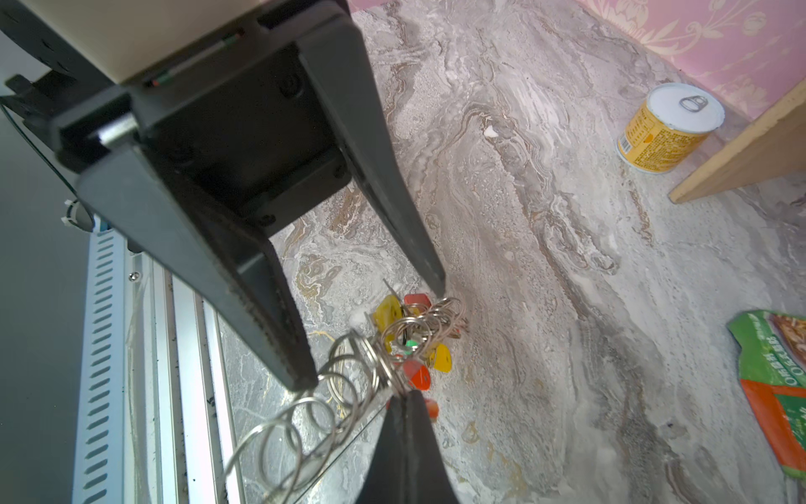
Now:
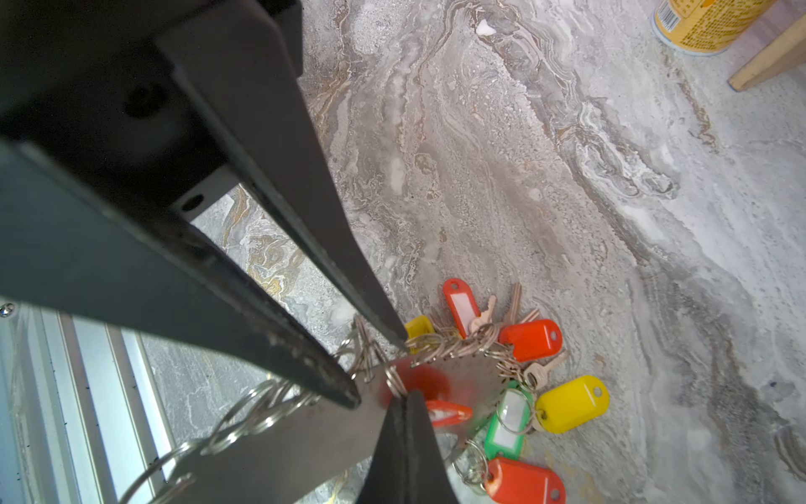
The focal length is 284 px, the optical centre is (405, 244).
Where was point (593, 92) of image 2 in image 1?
[564, 188]
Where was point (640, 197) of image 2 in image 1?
[588, 269]
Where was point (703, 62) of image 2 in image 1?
[651, 178]
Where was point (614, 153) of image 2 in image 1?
[572, 235]
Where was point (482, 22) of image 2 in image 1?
[489, 127]
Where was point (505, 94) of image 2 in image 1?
[498, 180]
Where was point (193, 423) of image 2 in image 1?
[242, 376]
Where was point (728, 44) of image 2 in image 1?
[671, 168]
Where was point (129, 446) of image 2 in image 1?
[197, 384]
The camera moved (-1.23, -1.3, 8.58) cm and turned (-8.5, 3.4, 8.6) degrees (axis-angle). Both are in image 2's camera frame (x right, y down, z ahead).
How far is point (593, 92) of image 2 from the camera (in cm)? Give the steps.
Match in image 1: (564, 188)
Lens distortion: small, but non-square pixels can throw off triangulation
Estimated depth ≈ 25.7 cm
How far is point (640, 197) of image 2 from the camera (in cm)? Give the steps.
Match in image 1: (588, 269)
Lens distortion: small
Without the rotation = (588, 269) rotated by (8.5, -3.4, -8.6) degrees = (564, 201)
Disparity in x = 564 − 640 = -76 px
Pixels from centre = 564 − 405 = 159 px
Depth = (focal length × move right − pixels from centre × move ahead) / disparity = (284 × (-1.23) − 159 × 8.58) / (-76) = (-349.32 − 1364.22) / (-76) = -1713.54 / (-76) = 22.5 cm
